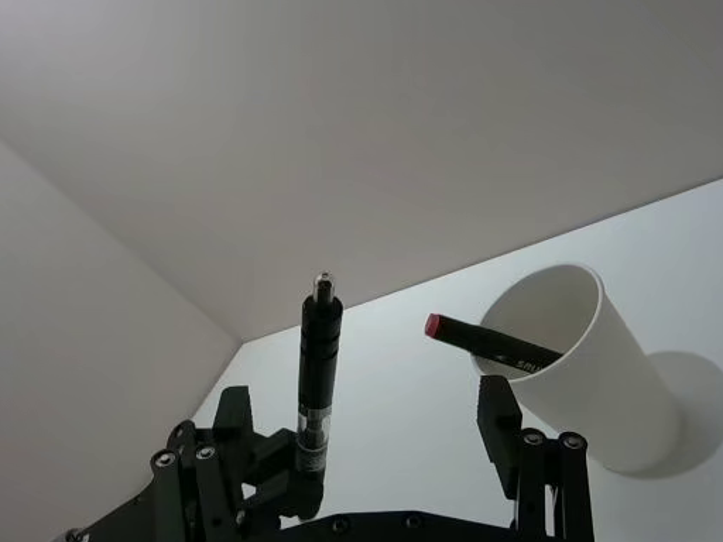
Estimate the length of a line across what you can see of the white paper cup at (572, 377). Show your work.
Actual size ≈ 12.9 cm
Edges: (515, 285), (630, 471)
Apparent size = √((630 - 515)² + (471 - 285)²) = 219 px
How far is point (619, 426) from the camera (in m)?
0.311
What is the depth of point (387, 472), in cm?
53.5
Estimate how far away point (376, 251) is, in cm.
72.4
